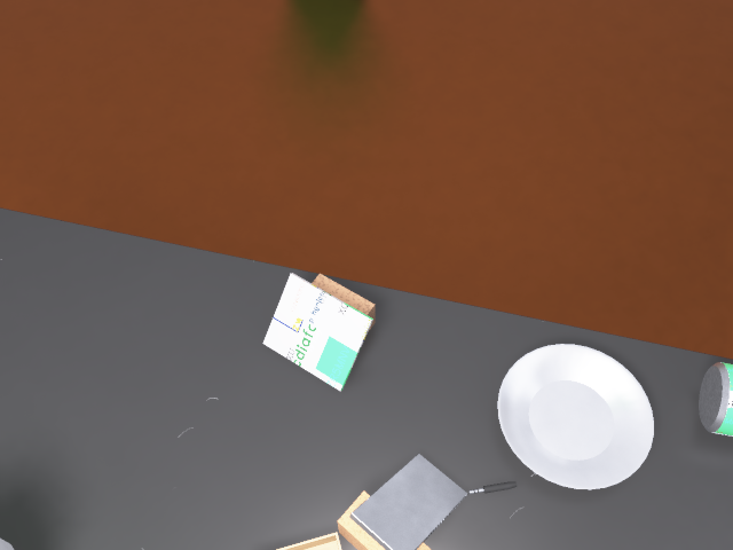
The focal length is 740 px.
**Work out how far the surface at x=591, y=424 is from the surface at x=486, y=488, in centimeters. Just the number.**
12.4

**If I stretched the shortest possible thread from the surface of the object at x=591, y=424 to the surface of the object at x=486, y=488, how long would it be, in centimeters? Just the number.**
2.0

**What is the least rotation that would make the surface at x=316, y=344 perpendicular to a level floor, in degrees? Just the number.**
44

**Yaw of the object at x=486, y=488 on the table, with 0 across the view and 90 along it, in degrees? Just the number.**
9

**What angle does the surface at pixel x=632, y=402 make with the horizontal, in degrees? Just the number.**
29

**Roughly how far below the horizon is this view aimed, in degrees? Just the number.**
57

